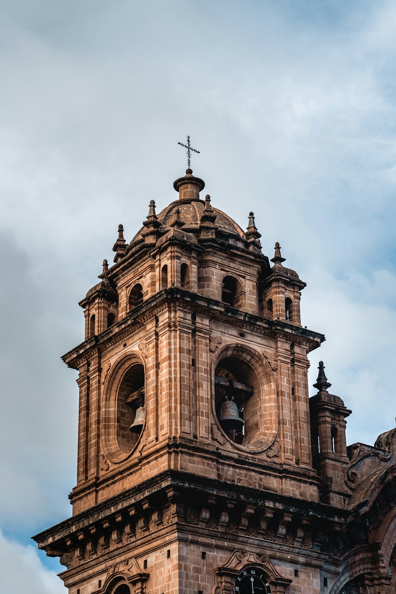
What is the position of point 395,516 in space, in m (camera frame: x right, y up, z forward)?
(7.07, -7.86, 42.41)

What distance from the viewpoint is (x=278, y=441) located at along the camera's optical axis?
4041 centimetres

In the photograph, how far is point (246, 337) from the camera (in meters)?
41.4

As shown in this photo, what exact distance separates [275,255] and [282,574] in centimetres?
1237

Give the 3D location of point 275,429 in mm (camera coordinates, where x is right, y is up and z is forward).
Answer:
(2659, -4549, 40594)

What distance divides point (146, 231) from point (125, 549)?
1201cm

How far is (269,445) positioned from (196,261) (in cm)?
684

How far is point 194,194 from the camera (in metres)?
46.9

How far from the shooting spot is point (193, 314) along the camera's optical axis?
39.9m

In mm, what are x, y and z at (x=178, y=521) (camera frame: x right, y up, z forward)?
(-586, -6862, 36094)

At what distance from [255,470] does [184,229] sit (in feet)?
31.5

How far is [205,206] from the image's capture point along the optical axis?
44.4m

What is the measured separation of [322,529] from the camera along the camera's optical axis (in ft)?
130

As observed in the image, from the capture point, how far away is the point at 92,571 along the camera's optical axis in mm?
39438

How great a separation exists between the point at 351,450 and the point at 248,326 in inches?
258

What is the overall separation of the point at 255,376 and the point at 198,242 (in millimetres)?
5272

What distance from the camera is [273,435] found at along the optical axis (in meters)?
40.4

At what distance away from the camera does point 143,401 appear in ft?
137
